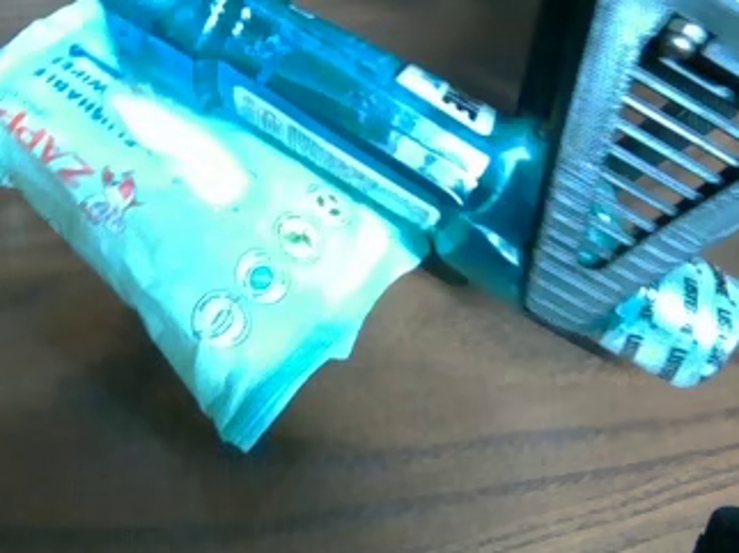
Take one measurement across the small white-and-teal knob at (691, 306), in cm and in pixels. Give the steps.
Real size ~ 3.0 cm
Opposite edges: (652, 371), (715, 267)
Size in pixels = sqrt((715 - 652)**2 + (371 - 267)**2) = 122 px
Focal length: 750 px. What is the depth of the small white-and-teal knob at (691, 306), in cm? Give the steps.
Distance from the camera = focal length * real size / size in pixels = 750 * 3.0 / 122 = 18.4 cm
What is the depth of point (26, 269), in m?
0.205
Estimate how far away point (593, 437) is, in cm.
21.6
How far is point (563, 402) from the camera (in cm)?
21.9
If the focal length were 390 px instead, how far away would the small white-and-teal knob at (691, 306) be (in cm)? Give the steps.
Distance from the camera = focal length * real size / size in pixels = 390 * 3.0 / 122 = 9.6 cm
